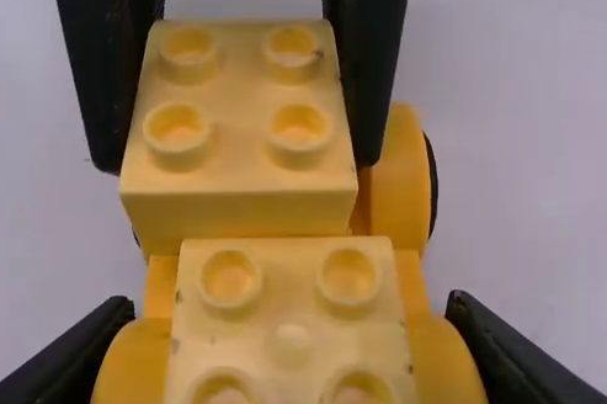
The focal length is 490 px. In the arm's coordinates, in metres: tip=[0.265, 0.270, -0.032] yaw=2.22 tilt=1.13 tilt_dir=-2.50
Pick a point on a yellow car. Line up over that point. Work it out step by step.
Yellow car: pixel (131, 379)
Spot straight below the gripper: (287, 321)
Offset right in the picture ≈ -0.021 m
Offset up in the picture ≈ -0.016 m
Picture right, in the arm's axes = (cos(yaw), sin(yaw)) = (cos(2.22), sin(2.22)) = (-0.605, 0.797)
Picture up, in the arm's axes = (-sin(yaw), cos(yaw)) = (-0.797, -0.605)
Move = offset right · picture right + offset up · picture up = -0.021 · (-0.605, 0.797) + (-0.016) · (-0.797, -0.605) = (0.025, -0.007) m
New position = tip + move = (0.265, 0.270) + (0.025, -0.007) = (0.290, 0.263) m
Distance to move = √(0.025² + (-0.007)²) = 0.026 m
Already lined up (within 0.02 m)? 0.026 ≥ 0.02, so no
